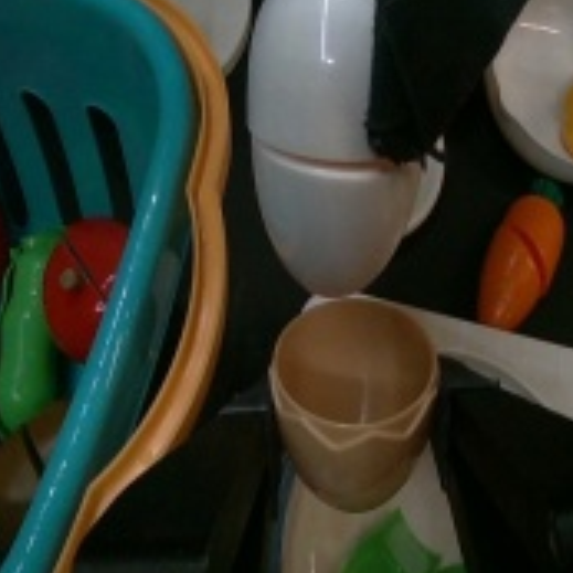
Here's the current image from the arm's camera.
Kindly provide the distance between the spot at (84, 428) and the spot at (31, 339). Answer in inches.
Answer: Best guess: 5.1 inches.
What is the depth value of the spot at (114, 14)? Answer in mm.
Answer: About 189 millimetres.
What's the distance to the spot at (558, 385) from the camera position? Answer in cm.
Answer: Its depth is about 23.8 centimetres.
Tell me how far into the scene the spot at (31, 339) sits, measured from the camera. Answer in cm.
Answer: Roughly 25.4 centimetres.
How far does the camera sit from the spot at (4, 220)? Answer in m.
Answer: 0.279 metres or so.
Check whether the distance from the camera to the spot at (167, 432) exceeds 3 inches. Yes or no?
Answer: Yes.
